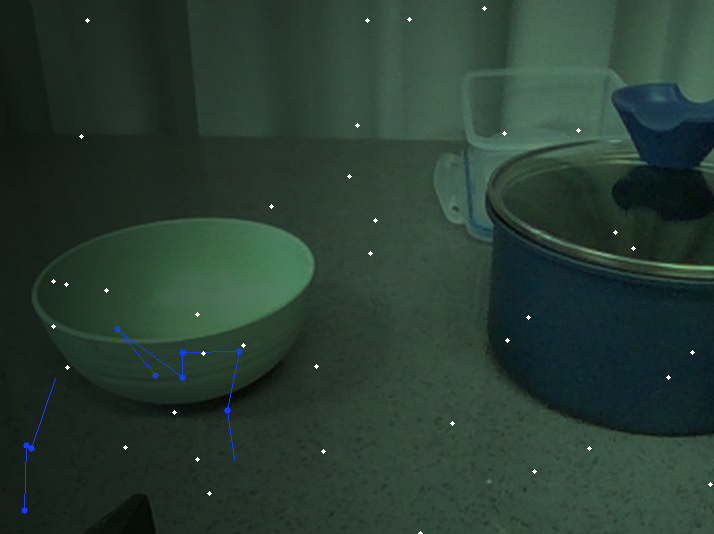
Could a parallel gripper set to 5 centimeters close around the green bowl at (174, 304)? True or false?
false

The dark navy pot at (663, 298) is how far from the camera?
32.2 centimeters

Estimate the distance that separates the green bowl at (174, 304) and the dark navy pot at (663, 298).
26.2 centimeters

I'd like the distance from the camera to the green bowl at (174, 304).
44.0 centimeters

